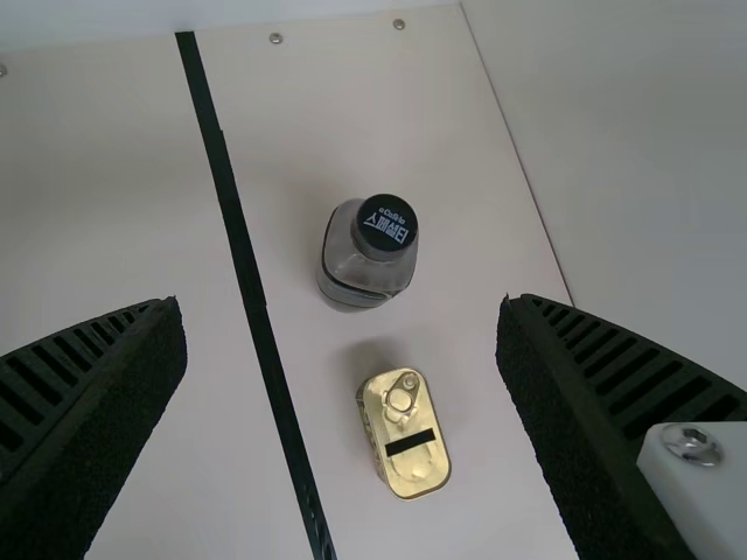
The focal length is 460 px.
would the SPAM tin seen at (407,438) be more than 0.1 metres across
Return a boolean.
false
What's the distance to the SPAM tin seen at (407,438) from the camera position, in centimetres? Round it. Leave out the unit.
37
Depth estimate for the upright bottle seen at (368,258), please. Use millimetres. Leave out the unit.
290
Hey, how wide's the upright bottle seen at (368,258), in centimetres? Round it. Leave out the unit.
6
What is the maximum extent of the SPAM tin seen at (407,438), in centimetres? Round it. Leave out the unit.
10
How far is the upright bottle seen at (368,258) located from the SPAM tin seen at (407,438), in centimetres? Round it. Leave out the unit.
16
